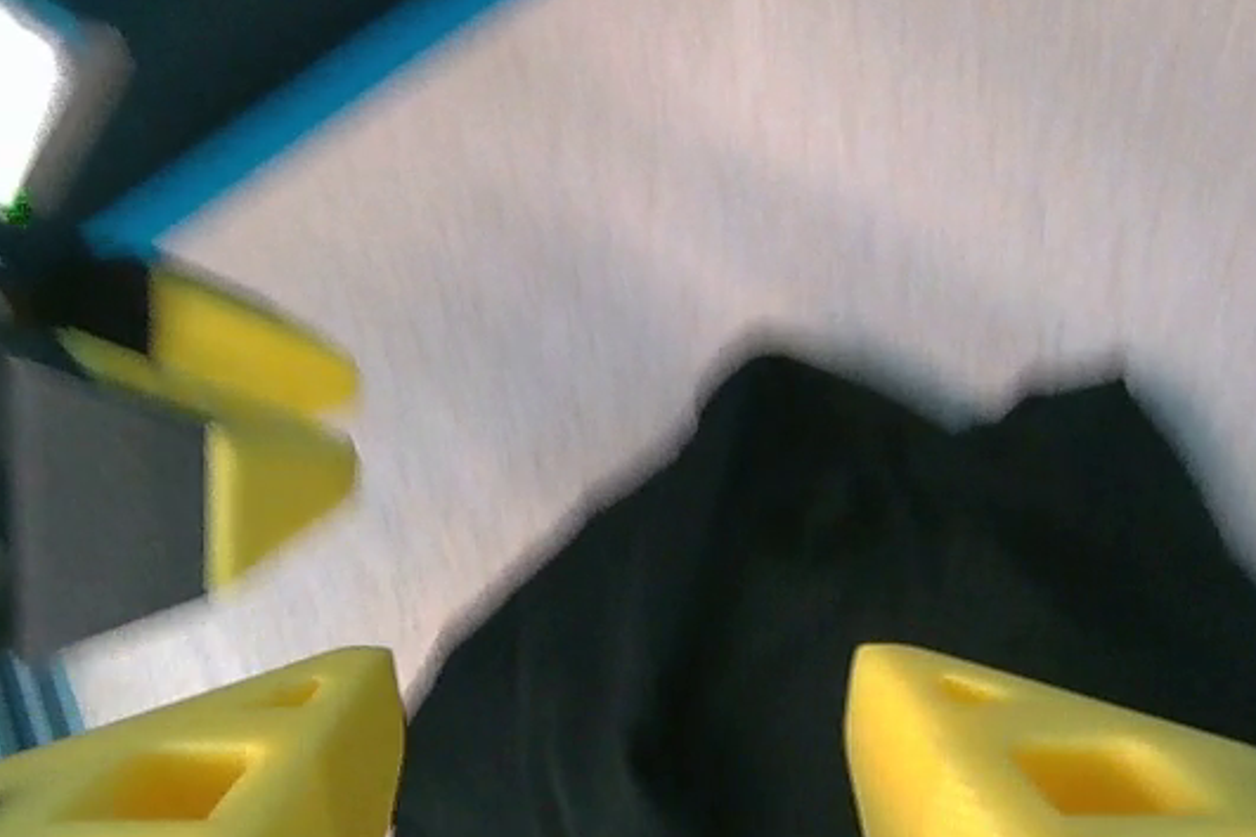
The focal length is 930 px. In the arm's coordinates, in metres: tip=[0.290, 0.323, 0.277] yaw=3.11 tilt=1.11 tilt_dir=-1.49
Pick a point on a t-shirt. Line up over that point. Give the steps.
T-shirt: pixel (866, 575)
Spot straight below the gripper: below the image
Offset right in the image ≈ 0.033 m
Offset up in the image ≈ 0.082 m
Image right, in the arm's axes = (cos(yaw), sin(yaw)) = (cos(3.11), sin(3.11)) = (-1.000, 0.032)
Image up, in the arm's axes = (-sin(yaw), cos(yaw)) = (-0.032, -1.000)
Move = offset right × image right + offset up × image up = 0.033 × (-1.000, 0.032) + 0.082 × (-0.032, -1.000) = (-0.036, -0.081) m
Goal = tip + move = (0.290, 0.323) + (-0.036, -0.081) = (0.254, 0.242) m
Distance to move = √((-0.036)² + (-0.081)²) = 0.089 m
Lined up before moving (within 0.02 m)? 0.089 ≥ 0.02, so no
